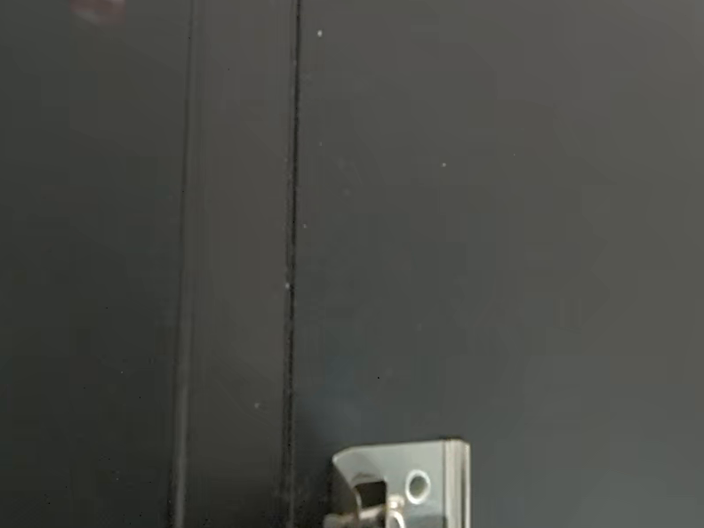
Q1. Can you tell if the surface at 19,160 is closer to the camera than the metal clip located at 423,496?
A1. yes

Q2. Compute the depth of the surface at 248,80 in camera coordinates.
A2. roughly 9.8 cm

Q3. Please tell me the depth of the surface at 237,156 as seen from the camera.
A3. roughly 9.7 cm

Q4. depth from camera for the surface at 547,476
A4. roughly 12.4 cm

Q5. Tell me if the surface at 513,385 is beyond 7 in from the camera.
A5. no

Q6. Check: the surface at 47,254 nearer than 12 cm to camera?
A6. yes

